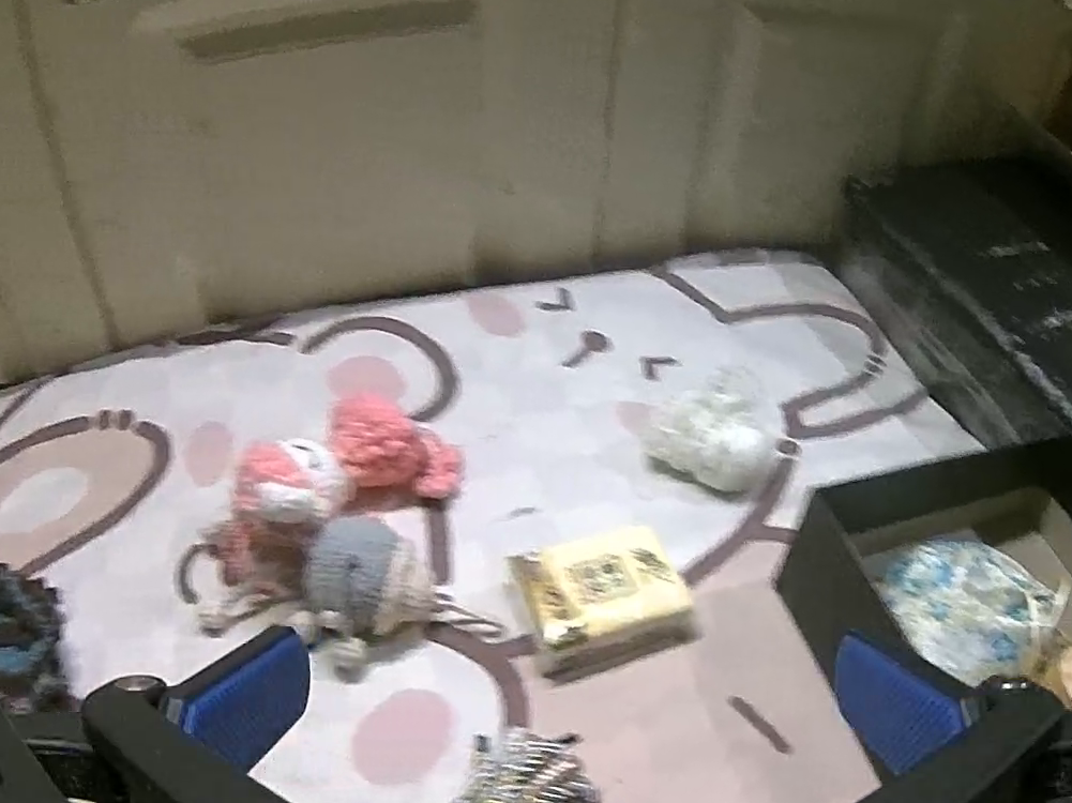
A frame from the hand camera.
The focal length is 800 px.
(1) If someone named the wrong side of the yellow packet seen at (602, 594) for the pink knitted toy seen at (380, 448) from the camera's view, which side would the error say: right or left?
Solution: right
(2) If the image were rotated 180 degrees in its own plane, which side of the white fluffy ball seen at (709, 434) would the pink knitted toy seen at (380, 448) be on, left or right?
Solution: right
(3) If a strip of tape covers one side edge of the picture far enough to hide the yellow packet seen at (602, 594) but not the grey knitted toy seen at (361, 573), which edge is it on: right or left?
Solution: right
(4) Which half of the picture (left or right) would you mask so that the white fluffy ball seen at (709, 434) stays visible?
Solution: left
